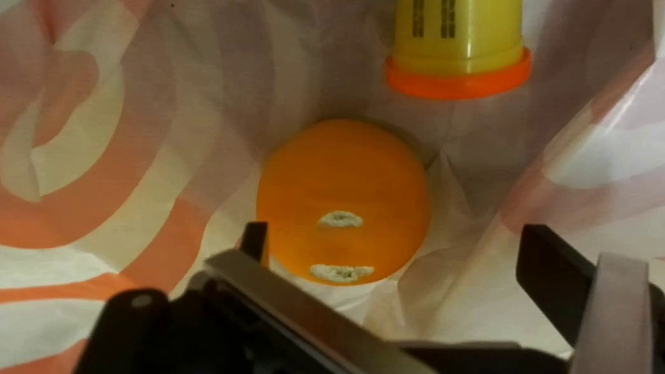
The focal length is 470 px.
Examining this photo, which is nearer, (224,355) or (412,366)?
(412,366)

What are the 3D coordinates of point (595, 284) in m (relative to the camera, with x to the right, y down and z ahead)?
(0.063, 0.024, 0.117)

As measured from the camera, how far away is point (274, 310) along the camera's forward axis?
0.311ft

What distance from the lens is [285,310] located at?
3.71 inches

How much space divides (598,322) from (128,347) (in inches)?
3.65

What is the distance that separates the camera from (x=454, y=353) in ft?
0.311

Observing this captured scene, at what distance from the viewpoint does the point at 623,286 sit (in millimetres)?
117

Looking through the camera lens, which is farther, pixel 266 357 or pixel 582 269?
pixel 582 269

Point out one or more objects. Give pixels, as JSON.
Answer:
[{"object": "orange ball", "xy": [342, 180]}, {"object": "yellow tub", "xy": [458, 13]}]

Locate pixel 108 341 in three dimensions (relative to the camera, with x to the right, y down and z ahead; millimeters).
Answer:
(-43, 30, 89)

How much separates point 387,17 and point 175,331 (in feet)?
0.467

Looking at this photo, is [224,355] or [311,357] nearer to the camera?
[311,357]

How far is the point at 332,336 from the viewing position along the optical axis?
8.8 cm

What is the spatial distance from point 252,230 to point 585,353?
3.67 inches

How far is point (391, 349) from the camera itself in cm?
8.4

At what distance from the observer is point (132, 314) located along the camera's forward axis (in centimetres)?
9.7

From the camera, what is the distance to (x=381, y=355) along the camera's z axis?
0.083 m

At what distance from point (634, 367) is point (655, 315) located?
0.037 metres
